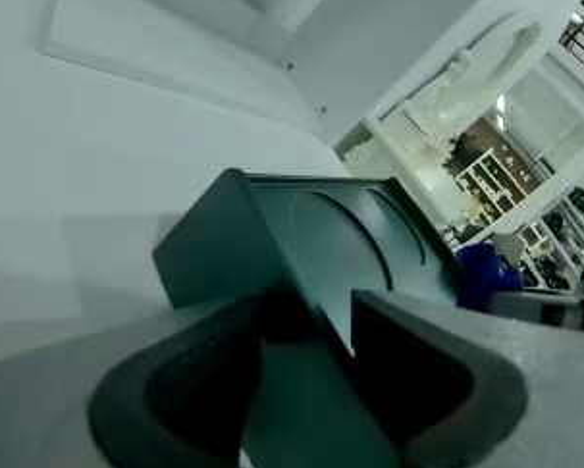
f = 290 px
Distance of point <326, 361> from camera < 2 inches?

No.

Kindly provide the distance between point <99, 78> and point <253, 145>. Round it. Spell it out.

Seven inches.

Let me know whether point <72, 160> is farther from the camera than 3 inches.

Yes.

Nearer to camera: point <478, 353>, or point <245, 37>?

Point <478, 353>.

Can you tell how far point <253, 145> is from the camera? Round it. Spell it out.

Twelve inches.

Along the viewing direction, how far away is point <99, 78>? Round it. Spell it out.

Eight inches.

